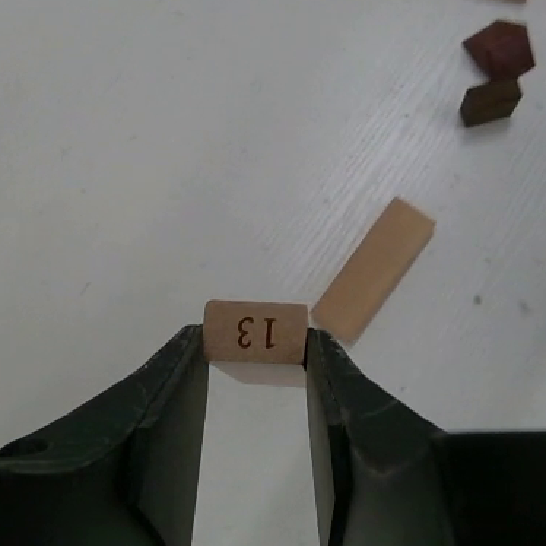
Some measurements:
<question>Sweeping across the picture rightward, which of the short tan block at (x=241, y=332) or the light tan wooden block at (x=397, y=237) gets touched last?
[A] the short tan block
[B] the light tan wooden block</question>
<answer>B</answer>
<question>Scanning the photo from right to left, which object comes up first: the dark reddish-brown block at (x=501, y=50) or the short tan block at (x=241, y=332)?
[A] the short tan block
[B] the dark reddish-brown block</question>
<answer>B</answer>
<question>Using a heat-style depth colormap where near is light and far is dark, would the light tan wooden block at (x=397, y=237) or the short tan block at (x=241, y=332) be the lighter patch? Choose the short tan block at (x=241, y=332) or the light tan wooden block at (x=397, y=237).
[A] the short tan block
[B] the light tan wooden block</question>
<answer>A</answer>
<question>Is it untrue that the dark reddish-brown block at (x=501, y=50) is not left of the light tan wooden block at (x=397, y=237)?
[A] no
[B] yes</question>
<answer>A</answer>
